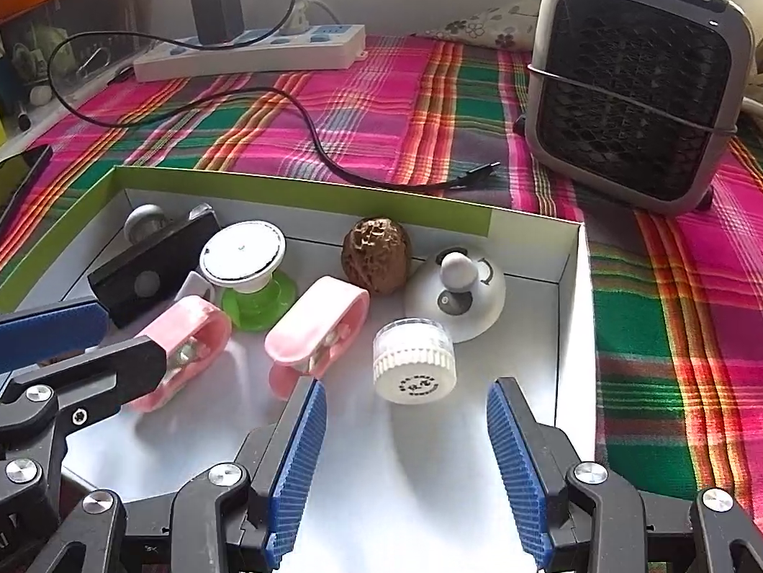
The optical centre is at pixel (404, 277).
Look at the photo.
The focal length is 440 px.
Prompt: where is the fan heater relative to the camera? answer as x, y, z in centimeters, using x right, y forward, z up.
Response: [11.5, 18.4, 9.7]

